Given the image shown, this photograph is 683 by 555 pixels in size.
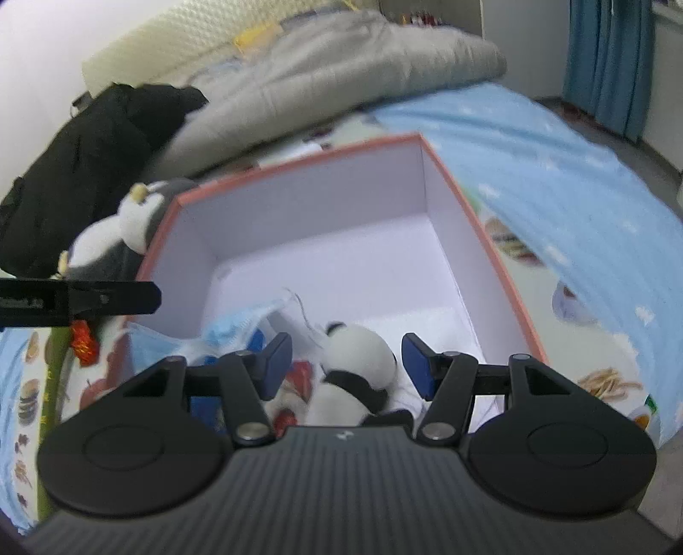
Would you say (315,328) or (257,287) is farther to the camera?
(257,287)

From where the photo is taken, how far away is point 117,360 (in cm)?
20.4

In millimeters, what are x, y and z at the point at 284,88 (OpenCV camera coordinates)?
(-121, -341, 542)

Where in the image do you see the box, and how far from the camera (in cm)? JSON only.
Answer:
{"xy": [299, 165], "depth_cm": 33.6}

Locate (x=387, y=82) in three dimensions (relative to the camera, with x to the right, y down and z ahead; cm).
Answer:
(8.8, -38.9, 59.9)

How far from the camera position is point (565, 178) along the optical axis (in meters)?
0.385

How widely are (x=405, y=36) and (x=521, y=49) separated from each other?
3.571ft

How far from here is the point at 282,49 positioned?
95.8 cm

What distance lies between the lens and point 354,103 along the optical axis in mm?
615

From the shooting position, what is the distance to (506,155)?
44.1 cm

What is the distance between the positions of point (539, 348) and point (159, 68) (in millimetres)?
2015

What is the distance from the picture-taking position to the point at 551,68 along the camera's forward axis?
1.390 meters

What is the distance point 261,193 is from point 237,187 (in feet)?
0.096

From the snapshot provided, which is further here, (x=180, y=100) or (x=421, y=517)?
(x=180, y=100)

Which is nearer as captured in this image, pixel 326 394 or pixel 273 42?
pixel 326 394

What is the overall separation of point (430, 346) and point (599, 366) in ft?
0.565

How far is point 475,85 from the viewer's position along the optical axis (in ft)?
2.216

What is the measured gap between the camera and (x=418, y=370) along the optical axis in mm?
107

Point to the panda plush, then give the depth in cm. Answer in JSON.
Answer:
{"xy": [359, 363], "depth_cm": 21.1}
